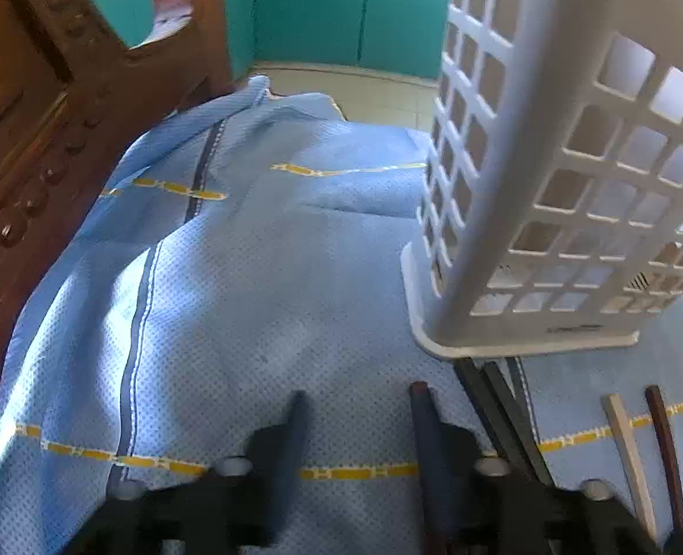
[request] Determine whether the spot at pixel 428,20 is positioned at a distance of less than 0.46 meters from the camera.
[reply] no
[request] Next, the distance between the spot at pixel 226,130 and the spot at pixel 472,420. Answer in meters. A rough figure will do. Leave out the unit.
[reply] 0.21
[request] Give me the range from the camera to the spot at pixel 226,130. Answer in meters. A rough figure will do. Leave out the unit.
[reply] 0.20
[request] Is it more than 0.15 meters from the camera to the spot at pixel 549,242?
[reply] no
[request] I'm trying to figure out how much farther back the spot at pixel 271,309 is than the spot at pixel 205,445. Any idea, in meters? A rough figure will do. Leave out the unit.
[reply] 0.03
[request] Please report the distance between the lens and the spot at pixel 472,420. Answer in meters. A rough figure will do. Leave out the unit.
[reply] 0.12
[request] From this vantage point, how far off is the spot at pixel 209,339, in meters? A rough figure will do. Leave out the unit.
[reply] 0.13
